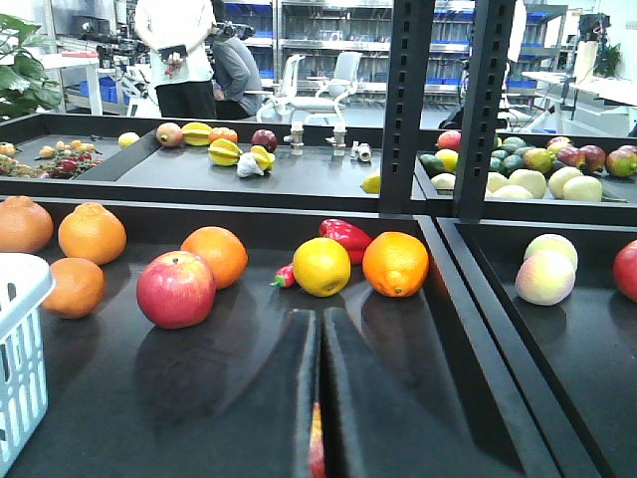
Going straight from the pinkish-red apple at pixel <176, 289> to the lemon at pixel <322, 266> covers 20 cm.
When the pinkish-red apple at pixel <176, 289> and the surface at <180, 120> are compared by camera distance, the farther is the surface at <180, 120>.
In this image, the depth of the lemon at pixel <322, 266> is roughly 68 cm.
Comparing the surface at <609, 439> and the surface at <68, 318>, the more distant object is the surface at <68, 318>.
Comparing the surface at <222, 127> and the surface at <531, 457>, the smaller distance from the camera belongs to the surface at <531, 457>.
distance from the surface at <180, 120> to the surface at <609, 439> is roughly 145 cm
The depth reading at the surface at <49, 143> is 153 cm.
